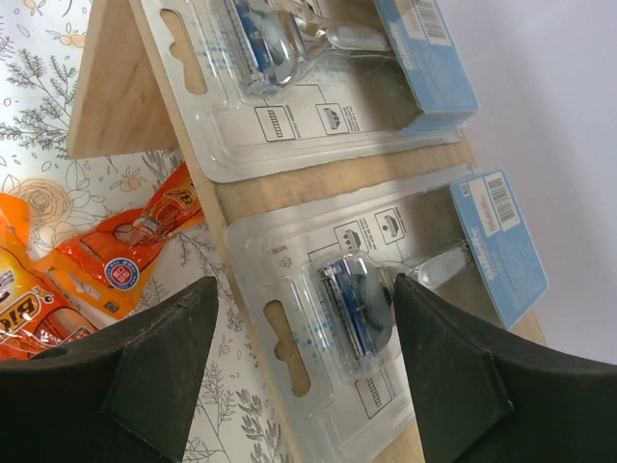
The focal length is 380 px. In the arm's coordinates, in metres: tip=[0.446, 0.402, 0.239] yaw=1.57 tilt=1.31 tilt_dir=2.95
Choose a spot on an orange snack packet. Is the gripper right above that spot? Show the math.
Orange snack packet: at (40, 320)
Where the gripper would land: (305, 284)
Gap right in the picture: about -0.082 m
Gap up in the picture: about 0.000 m
Picture right, in the arm's axes = (cos(yaw), sin(yaw)) = (cos(1.57), sin(1.57)) = (0.001, 1.000)
Picture up, in the arm's axes = (-sin(yaw), cos(yaw)) = (-1.000, 0.001)
Move = gap right * picture right + gap up * picture up = -0.082 * (0.001, 1.000) + 0.000 * (-1.000, 0.001) = (0.000, -0.082) m
Goal = tip + move = (0.446, 0.402) + (0.000, -0.082) = (0.446, 0.320) m
Length of the move = sqrt(0.000^2 + (-0.082)^2) = 0.082 m
Lined up (within 0.02 m)? 0.082 >= 0.02, so no
